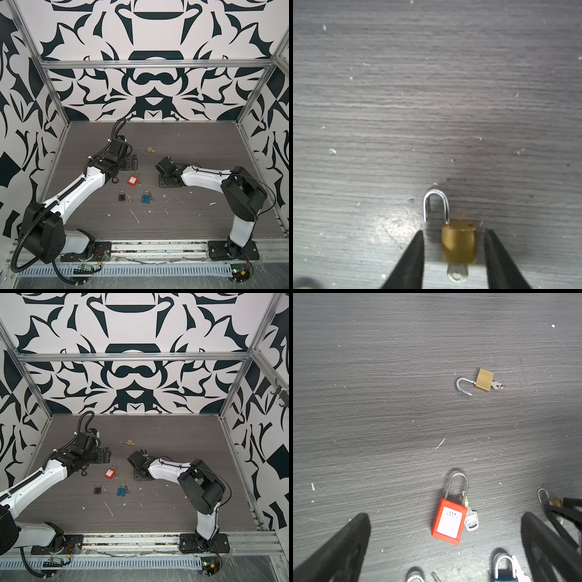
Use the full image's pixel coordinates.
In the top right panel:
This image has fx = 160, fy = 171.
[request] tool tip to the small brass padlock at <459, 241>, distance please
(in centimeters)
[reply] 0.4 centimeters
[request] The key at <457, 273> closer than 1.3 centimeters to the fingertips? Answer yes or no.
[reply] no
